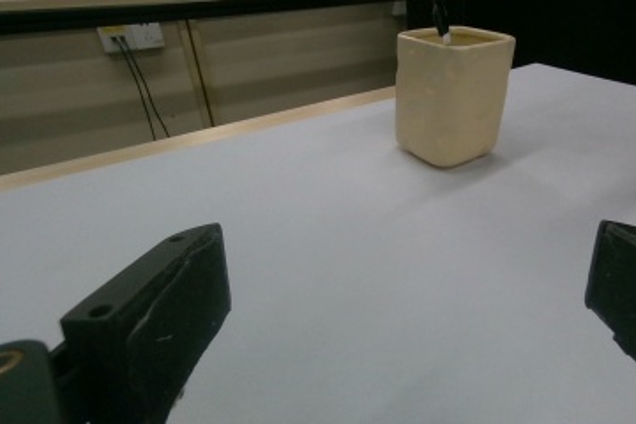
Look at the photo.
<question>width check, the cream square cup near column 453, row 75 vs 70 millimetres: is it wider</question>
<answer>yes</answer>
